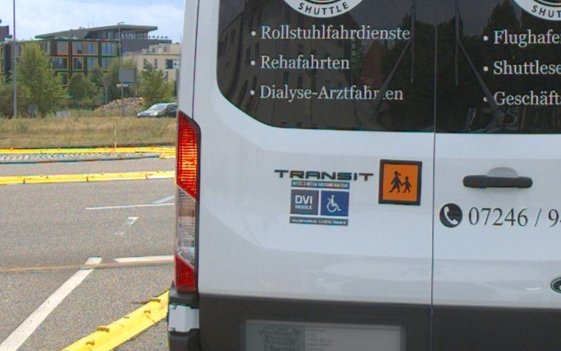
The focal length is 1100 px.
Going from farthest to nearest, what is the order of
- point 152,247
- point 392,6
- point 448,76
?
point 152,247, point 392,6, point 448,76

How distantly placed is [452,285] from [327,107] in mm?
760

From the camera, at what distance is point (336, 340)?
3.79 meters

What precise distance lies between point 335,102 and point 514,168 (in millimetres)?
680

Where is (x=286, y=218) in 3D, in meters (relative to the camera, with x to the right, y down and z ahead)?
(0.02, 0.15, 3.90)

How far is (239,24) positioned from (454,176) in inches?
37.5

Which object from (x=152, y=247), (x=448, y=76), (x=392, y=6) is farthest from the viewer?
(x=152, y=247)

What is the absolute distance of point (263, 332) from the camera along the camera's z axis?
154 inches

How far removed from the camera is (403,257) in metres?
3.83

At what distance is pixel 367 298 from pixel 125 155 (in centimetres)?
2012

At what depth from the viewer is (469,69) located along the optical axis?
3.84 metres

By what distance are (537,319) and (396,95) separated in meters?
0.87

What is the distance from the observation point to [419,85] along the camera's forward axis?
378 cm

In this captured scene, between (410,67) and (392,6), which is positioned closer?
(410,67)

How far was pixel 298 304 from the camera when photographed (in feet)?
12.7

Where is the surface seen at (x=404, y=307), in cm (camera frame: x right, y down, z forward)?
(43, 43, 383)

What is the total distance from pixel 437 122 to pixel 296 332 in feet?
2.89

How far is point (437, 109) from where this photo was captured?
12.6 ft

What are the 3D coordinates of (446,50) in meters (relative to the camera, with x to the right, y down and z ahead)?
(0.58, -0.41, 3.78)

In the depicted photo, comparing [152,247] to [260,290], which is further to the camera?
[152,247]

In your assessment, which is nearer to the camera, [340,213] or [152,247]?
[340,213]

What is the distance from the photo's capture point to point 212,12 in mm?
4002

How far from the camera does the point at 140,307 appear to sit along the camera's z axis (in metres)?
8.05
